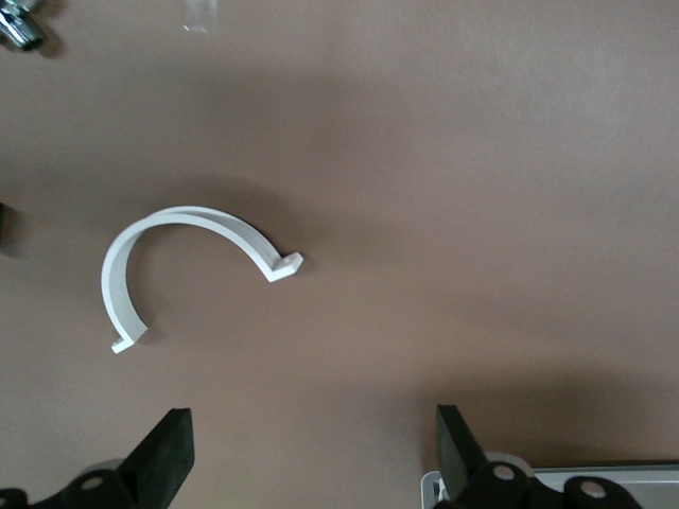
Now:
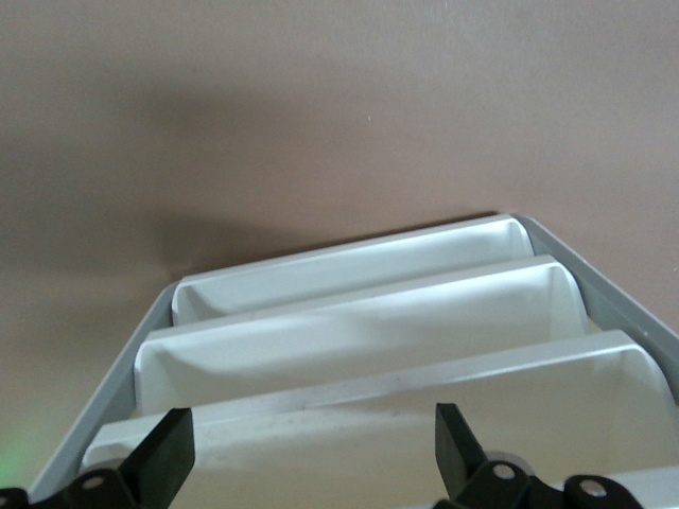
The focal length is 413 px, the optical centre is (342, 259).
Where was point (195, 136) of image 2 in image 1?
[478, 389]
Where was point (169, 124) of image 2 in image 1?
[462, 381]
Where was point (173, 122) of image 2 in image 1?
[465, 380]
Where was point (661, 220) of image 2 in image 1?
out of view
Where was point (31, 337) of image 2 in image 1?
[305, 488]
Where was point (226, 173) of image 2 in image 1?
[491, 412]
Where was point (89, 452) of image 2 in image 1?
out of view
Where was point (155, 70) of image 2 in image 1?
[465, 352]
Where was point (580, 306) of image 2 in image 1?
out of view
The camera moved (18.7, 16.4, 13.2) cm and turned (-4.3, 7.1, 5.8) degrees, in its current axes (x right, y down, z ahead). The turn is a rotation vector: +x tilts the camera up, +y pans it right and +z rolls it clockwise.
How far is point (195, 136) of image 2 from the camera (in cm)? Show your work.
In image 1: (478, 389)
Lens distortion: small
With the camera's turn undone = (478, 389) rotated by (4.3, -7.1, -5.8) degrees = (431, 341)
Shift in x = 431 - 195 = 236 px
Pixels from centre = 431 - 342 = 89 px
Depth = (focal length * move right - pixels from centre * move ahead) / shift = (413 * 18.7 - 89 * 13.2) / 236 = (7723.1 - 1174.8) / 236 = 6548.3 / 236 = 27.7 cm
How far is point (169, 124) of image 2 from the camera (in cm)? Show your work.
In image 1: (462, 381)
Lens distortion: small
With the camera's turn undone = (462, 381) rotated by (4.3, -7.1, -5.8) degrees = (416, 335)
Shift in x = 416 - 169 = 247 px
Pixels from centre = 416 - 342 = 74 px
Depth = (focal length * move right - pixels from centre * move ahead) / shift = (413 * 18.7 - 74 * 13.2) / 247 = (7723.1 - 976.8) / 247 = 6746.3 / 247 = 27.3 cm
